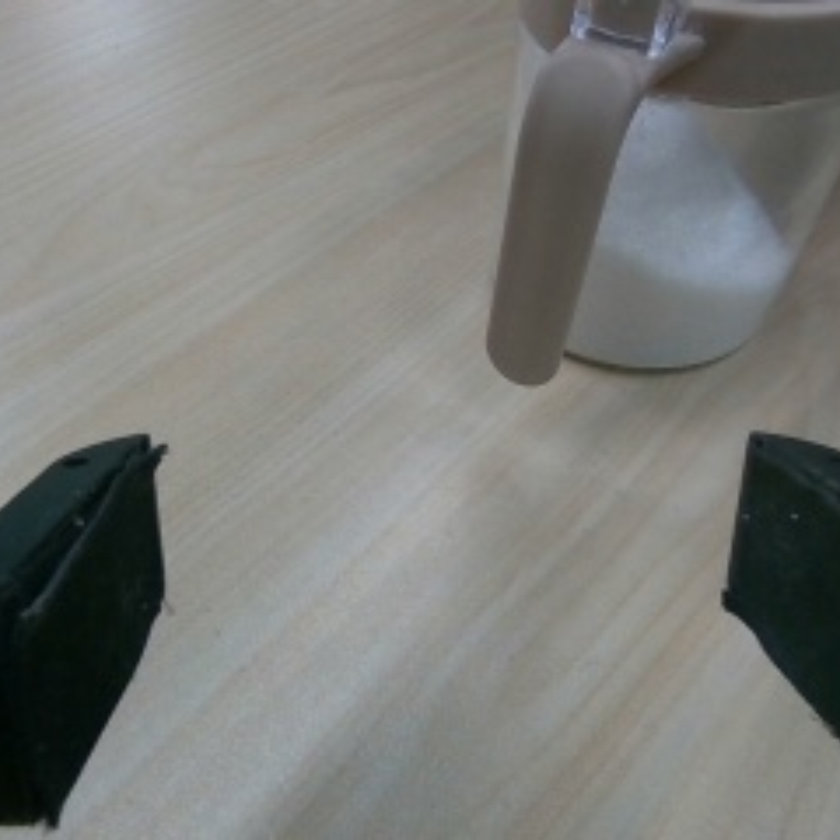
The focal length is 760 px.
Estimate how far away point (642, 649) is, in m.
0.15
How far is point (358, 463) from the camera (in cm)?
18.5
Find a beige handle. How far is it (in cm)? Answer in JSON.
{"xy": [596, 78], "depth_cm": 12.6}
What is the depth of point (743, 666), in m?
0.15
